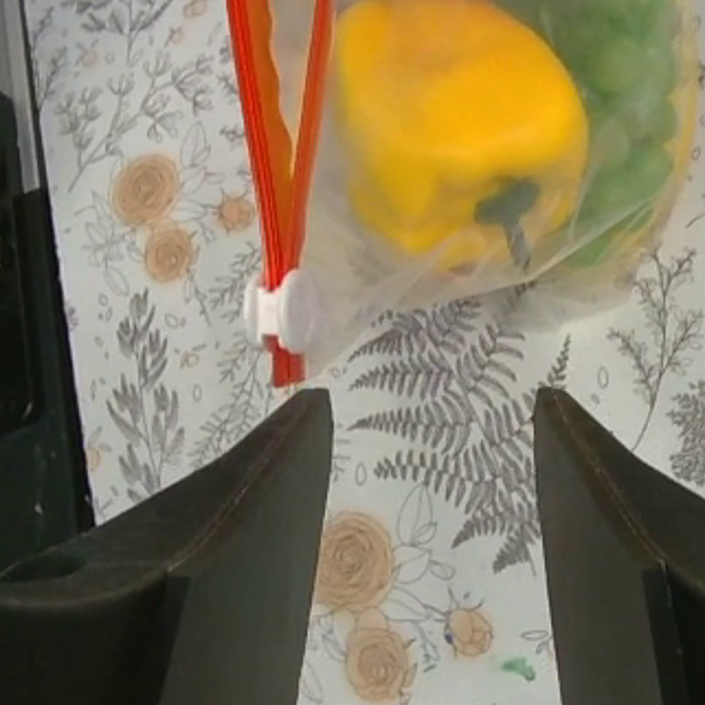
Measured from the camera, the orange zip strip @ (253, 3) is 150 millimetres away.
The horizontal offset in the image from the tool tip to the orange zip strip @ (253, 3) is 31 millimetres left.
